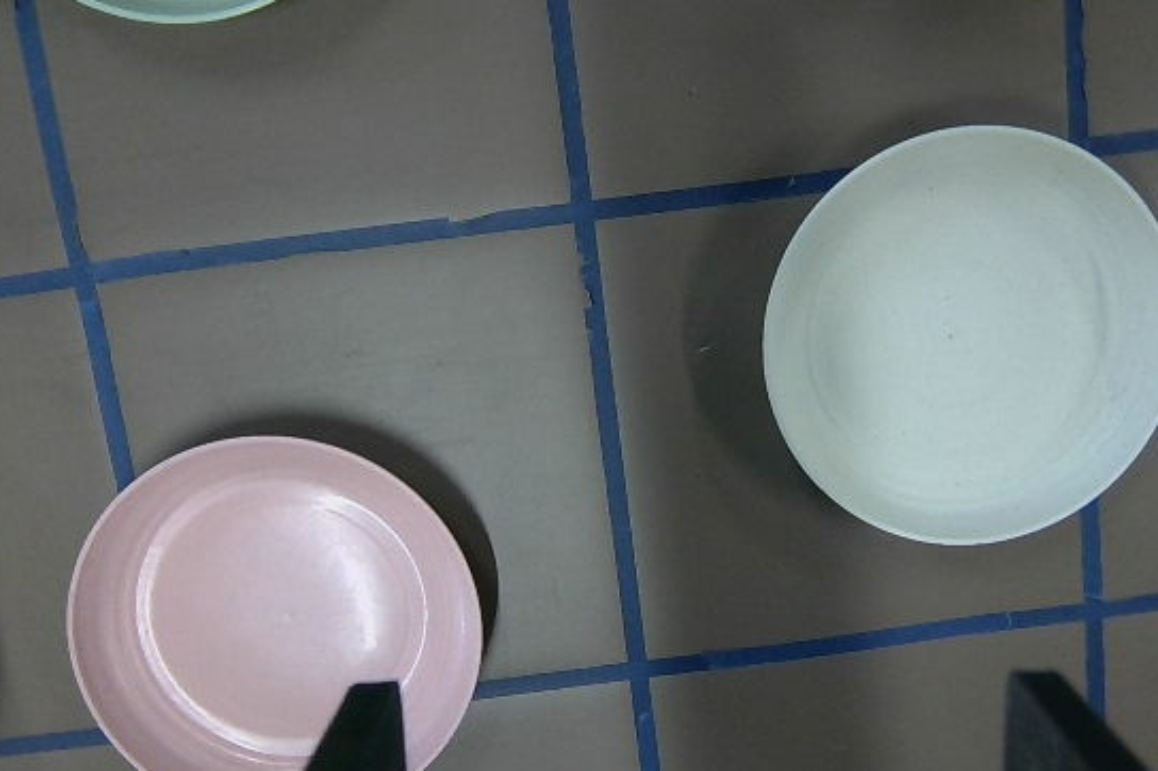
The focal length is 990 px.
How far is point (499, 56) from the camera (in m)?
0.465
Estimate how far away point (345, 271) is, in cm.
48.1
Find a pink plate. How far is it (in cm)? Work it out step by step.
Pixel: (267, 573)
Endpoints: (74, 660), (469, 576)
Span in pixels = sqrt((469 - 74)^2 + (660 - 576)^2) = 404 px
Actual span ≈ 19.7 cm
Depth = focal length * actual span / span in pixels = 990 * 19.7 / 404 = 48.3 cm
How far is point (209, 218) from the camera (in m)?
0.474
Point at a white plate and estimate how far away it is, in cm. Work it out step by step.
Pixel: (971, 339)
Endpoints: (973, 126), (973, 542)
Span in pixels = 542 - 126 = 416 px
Actual span ≈ 20.3 cm
Depth = focal length * actual span / span in pixels = 990 * 20.3 / 416 = 48.3 cm
